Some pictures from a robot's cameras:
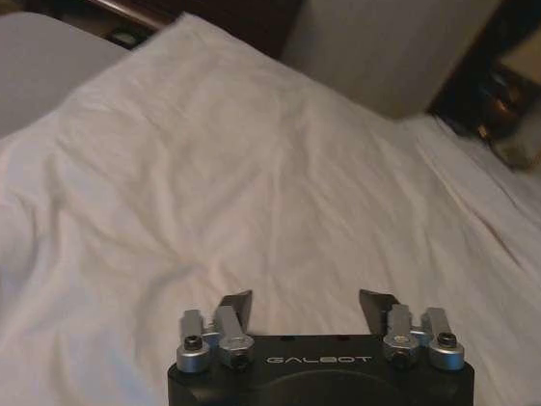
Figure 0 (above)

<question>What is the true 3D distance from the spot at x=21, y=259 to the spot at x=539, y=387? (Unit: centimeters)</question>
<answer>76.0 centimetres.</answer>
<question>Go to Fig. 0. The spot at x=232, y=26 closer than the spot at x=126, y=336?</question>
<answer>No.</answer>
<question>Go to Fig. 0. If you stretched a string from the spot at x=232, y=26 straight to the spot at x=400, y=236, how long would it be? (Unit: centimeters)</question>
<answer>244.9 centimetres.</answer>
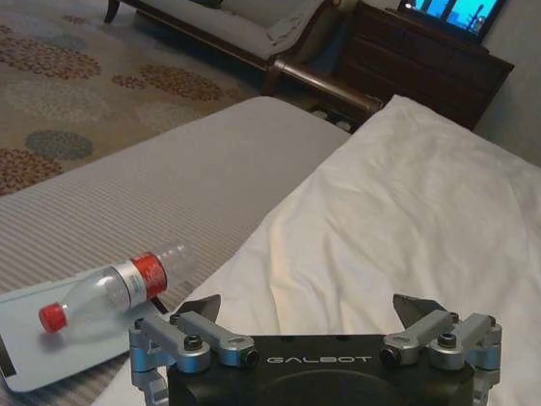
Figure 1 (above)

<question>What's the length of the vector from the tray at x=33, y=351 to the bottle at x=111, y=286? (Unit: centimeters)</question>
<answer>10.5 centimetres.</answer>
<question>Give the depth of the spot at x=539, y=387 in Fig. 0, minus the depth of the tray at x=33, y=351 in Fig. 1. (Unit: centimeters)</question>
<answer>15.1 centimetres.</answer>
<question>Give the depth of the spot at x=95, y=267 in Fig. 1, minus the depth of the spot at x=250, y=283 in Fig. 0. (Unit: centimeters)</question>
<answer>8.3 centimetres.</answer>
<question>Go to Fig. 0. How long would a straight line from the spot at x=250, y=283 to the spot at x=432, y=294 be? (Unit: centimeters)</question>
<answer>37.8 centimetres.</answer>
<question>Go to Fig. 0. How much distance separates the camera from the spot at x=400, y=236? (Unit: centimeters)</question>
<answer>78.6 centimetres.</answer>
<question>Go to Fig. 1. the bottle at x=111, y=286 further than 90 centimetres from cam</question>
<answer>No.</answer>
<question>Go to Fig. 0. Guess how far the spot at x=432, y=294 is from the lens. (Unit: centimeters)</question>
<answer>67.8 centimetres.</answer>
